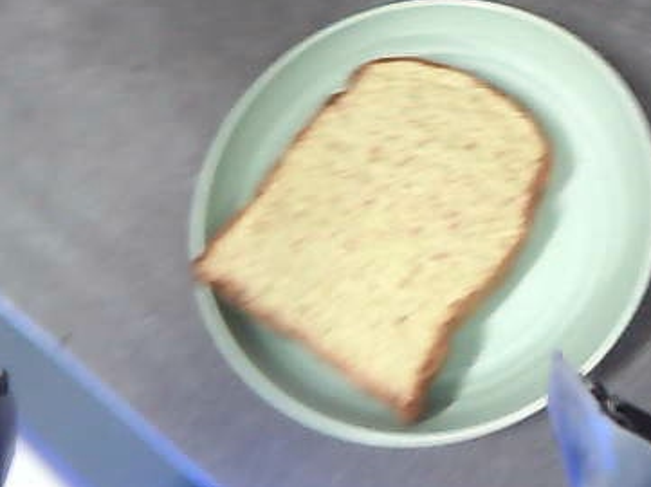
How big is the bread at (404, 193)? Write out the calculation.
True size ≈ 13.5 cm
Edges: (305, 342), (480, 82)
Size in pixels = √((480 − 305)² + (342 − 82)²) = 313 px
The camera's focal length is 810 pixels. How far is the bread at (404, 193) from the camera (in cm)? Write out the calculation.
Distance = focal length × true size / size in pixels = 810 × 13.5 / 313 = 34.9 cm
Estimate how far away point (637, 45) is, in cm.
35.1
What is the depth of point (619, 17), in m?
0.357
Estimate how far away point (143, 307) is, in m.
0.407
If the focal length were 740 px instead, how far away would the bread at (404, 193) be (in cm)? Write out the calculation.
Distance = focal length × true size / size in pixels = 740 × 13.5 / 313 = 31.9 cm
